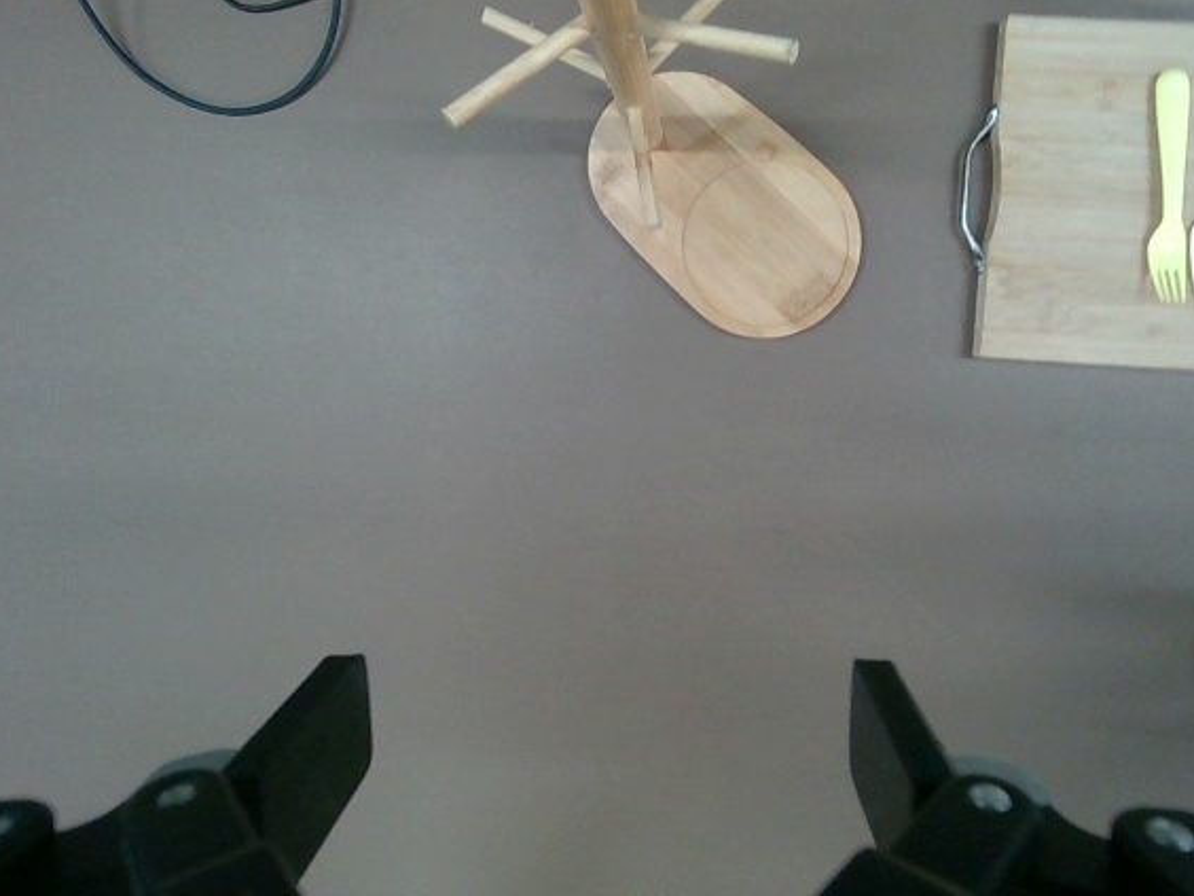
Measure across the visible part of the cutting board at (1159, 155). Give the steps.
Actual size ~ 23.7 cm
Endpoints: (1152, 368), (1164, 25)
Apparent size = sqrt((1164 - 1152)**2 + (368 - 25)**2) = 343 px
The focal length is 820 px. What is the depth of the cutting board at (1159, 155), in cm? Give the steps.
Depth = focal length * actual size / apparent size = 820 * 23.7 / 343 = 56.7 cm
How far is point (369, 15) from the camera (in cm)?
60.9
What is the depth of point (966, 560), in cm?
60.8
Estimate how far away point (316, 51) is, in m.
0.612
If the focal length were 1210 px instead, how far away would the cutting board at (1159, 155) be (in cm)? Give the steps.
Depth = focal length * actual size / apparent size = 1210 * 23.7 / 343 = 83.6 cm
